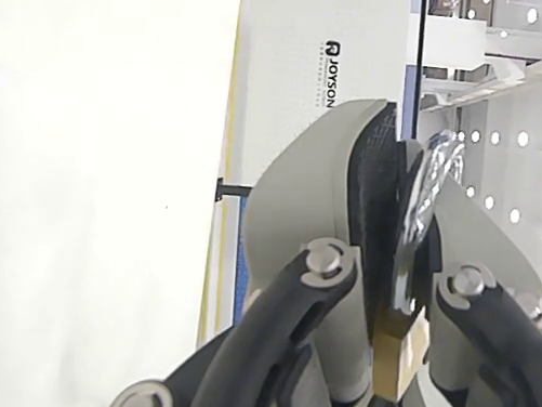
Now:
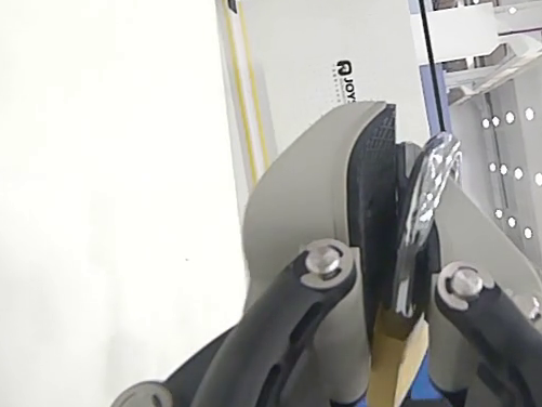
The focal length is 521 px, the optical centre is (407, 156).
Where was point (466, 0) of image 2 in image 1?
[462, 13]
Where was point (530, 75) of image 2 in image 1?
[505, 100]
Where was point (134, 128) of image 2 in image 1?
[153, 65]
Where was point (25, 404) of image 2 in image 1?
[0, 324]
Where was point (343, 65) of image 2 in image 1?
[332, 46]
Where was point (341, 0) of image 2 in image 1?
out of view
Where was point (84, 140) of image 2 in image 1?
[109, 66]
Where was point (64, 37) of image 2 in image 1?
out of view
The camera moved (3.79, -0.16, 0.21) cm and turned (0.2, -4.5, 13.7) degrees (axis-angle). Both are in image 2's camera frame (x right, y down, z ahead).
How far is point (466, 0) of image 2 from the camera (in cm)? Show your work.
Same point in image 1: (462, 13)
Lens distortion: small
With the camera's turn undone = (462, 13) rotated by (-0.2, 4.5, -13.7) degrees = (468, 0)
Disparity in x = 468 - 466 = 2 px, too small to triangulate
Depth ≈ 1209.5 cm
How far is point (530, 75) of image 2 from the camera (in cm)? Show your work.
Same point in image 1: (505, 100)
Lens distortion: small
With the camera's turn undone = (505, 100) rotated by (-0.2, 4.5, -13.7) degrees = (531, 74)
Disparity in x = 531 - 530 = 1 px, too small to triangulate
Depth ≈ 1254.3 cm
